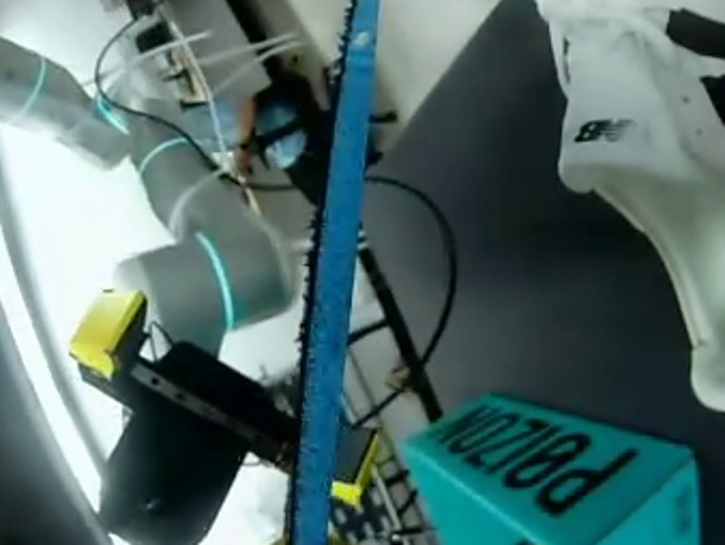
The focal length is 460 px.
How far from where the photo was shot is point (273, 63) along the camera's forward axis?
3339 millimetres

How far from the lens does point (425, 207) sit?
629 millimetres

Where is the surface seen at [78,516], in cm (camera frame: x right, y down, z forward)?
(-192.8, 157.6, 229.4)

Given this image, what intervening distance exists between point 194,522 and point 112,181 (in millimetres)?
3402

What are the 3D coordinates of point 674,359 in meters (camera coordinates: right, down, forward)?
(0.251, 0.053, 0.295)

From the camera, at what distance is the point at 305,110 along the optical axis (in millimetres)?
2118

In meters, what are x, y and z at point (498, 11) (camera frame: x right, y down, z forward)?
(0.120, -0.229, 0.332)

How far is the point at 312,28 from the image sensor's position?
2540 millimetres

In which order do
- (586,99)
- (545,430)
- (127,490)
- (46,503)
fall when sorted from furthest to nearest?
(46,503)
(545,430)
(127,490)
(586,99)

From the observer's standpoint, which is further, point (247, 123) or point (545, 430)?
point (247, 123)

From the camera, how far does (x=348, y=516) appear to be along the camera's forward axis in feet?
8.645

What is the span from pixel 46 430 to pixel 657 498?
3.012 metres

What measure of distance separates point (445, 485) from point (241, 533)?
2905mm

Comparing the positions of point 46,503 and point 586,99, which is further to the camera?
point 46,503

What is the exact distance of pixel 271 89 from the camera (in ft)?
6.854

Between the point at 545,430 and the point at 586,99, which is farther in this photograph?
the point at 545,430

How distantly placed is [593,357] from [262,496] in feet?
9.851

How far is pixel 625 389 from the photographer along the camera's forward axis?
14.31 inches

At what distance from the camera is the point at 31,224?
2.783 m

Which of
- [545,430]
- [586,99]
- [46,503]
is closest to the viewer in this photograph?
[586,99]

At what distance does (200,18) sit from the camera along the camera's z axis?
3.376 meters

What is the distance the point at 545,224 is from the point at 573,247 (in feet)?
0.124

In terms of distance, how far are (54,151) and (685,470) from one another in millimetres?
3909
